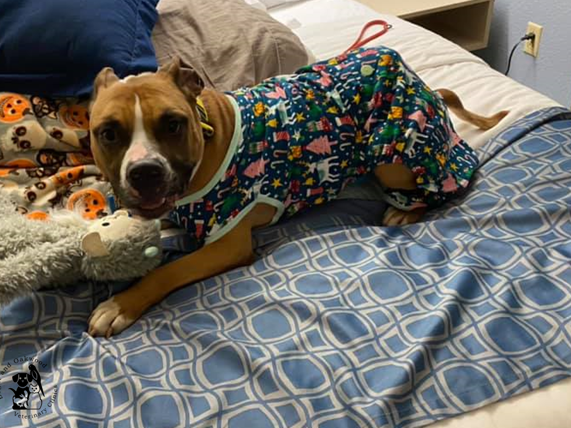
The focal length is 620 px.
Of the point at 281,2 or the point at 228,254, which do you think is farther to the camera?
the point at 281,2

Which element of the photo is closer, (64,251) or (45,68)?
(64,251)

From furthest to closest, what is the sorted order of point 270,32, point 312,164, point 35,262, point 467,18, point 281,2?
1. point 467,18
2. point 281,2
3. point 270,32
4. point 312,164
5. point 35,262

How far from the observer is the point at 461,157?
4.99ft

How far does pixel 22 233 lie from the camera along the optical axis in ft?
3.71

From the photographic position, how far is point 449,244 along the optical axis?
1.28 metres

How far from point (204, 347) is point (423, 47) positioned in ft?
4.63

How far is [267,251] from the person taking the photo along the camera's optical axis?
52.4 inches

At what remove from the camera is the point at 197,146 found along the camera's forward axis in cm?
118

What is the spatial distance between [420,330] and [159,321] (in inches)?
18.2

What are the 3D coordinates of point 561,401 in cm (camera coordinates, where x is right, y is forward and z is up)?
(44, 99, -30)

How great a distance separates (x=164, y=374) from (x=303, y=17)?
170 cm

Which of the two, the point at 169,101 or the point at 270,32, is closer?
the point at 169,101

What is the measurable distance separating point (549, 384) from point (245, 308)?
0.53m

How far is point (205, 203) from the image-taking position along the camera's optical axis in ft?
4.09

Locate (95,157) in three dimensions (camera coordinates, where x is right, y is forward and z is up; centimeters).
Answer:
(-36, 120, 11)

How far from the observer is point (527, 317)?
1.10 m

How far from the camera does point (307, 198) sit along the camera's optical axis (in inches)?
54.9

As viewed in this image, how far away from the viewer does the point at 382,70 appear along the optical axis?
4.64 feet

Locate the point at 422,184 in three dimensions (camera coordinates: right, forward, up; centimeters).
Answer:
(31, 141, 7)

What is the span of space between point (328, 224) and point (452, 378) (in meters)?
0.49

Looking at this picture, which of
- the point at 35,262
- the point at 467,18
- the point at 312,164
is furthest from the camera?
the point at 467,18

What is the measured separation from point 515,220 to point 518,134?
14.2 inches
